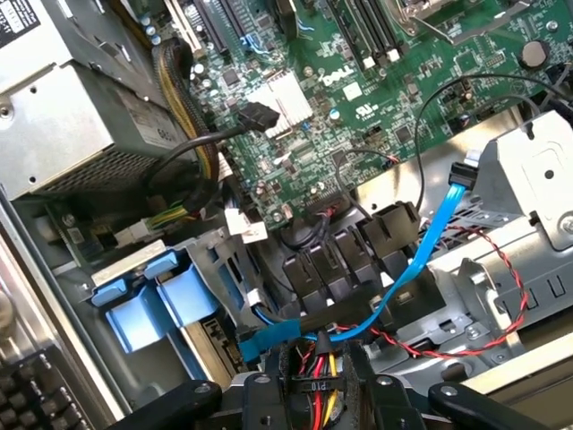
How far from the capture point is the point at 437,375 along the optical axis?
0.197 metres

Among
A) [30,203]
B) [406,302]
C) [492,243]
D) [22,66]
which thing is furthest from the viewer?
[406,302]

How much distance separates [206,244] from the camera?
0.214 meters

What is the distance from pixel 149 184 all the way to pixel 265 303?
11.8 centimetres

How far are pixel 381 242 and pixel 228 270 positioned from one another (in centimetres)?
10.5

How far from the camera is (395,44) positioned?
0.941 feet

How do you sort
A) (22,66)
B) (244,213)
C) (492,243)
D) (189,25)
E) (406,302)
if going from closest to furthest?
(22,66), (492,243), (406,302), (244,213), (189,25)

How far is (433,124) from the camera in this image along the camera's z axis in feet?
0.999

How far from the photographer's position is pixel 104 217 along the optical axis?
0.228 m

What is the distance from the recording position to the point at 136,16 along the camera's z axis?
0.303m

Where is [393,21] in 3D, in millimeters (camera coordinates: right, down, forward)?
(91, -167, 295)

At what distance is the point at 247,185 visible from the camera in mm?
311

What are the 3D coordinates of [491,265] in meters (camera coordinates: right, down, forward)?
(0.135, 0.031, 0.230)

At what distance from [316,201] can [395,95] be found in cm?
11.4

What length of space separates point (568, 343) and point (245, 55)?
0.298 metres

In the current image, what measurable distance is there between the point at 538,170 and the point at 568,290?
83 millimetres

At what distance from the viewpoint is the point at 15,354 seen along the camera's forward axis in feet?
1.198

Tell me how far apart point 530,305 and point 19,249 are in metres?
0.305

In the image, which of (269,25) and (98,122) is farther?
(269,25)

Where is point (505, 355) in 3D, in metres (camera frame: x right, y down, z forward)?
(0.111, 0.069, 0.177)

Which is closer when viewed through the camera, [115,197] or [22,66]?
[22,66]

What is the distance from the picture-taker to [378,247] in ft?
0.792

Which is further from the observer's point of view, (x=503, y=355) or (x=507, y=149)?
(x=507, y=149)
